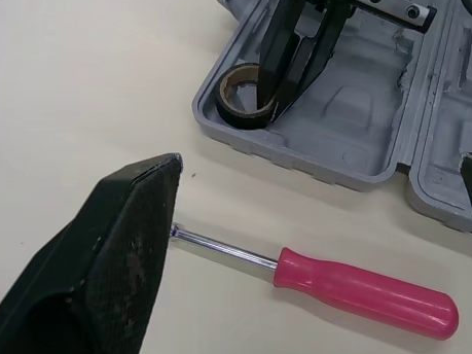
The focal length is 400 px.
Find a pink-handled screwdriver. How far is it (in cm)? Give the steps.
Location: (371, 295)
Edges: (309, 295), (319, 260)
Size in the image = √((319 − 309)² + (295 − 260)²) = 36 px
Real size ≈ 1.6 cm
Distance from the camera = focal length × real size / size in the image = 400 × 1.6 / 36 = 17.8 cm
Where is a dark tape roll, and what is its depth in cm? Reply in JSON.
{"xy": [243, 74], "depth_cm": 24.4}
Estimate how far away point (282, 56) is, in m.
0.213
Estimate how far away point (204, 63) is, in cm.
26.6
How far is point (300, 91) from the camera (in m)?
0.220
